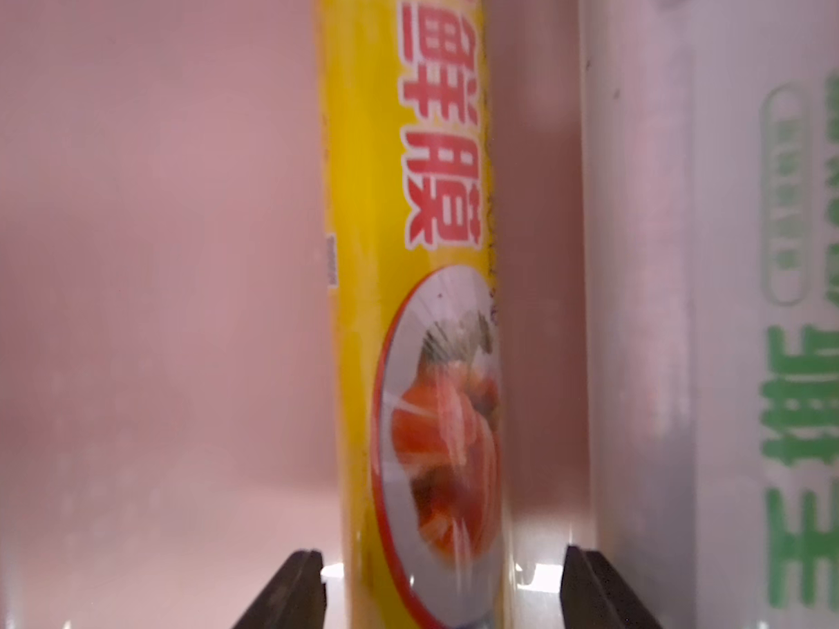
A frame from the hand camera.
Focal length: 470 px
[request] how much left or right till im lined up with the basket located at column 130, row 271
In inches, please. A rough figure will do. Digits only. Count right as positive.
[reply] -4
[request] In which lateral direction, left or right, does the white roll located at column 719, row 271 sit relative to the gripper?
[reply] right
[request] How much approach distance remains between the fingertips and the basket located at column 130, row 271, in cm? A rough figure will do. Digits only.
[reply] 7
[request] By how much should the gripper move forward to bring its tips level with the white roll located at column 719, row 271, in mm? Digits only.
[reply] 11
